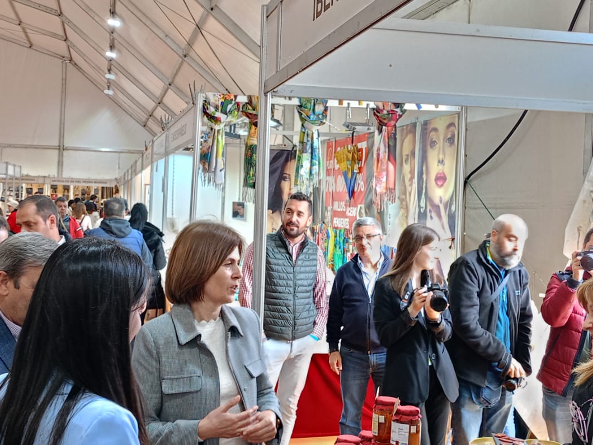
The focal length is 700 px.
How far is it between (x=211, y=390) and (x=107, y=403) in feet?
2.70

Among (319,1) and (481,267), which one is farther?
(481,267)

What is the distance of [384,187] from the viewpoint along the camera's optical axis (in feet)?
16.0

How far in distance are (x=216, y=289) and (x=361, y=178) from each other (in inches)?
121

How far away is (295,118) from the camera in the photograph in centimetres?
562

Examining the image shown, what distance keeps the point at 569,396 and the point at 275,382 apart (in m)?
1.85

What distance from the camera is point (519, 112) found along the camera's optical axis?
4.77m

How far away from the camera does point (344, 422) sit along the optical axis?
4022 mm

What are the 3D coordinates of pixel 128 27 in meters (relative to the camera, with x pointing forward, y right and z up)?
(11.95, -2.89, 3.35)

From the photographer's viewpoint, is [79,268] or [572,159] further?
[572,159]

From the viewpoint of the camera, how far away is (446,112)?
4607 millimetres

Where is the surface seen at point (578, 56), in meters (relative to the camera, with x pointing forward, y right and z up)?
(2.91, 1.19, 0.70)

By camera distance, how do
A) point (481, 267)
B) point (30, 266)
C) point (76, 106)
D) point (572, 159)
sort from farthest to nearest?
point (76, 106), point (572, 159), point (481, 267), point (30, 266)

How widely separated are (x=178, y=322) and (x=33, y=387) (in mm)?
807

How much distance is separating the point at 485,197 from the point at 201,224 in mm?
3462

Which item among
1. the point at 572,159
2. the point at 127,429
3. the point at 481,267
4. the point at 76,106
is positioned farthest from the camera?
the point at 76,106

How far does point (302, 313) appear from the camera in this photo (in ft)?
14.1

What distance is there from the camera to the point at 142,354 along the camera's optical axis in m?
1.93

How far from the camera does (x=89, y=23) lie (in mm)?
13766

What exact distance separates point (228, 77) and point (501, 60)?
7.36 m

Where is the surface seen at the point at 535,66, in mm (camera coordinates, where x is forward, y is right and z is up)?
(2868, 996, 650)

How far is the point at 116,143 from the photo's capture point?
20501mm

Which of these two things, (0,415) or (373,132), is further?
(373,132)
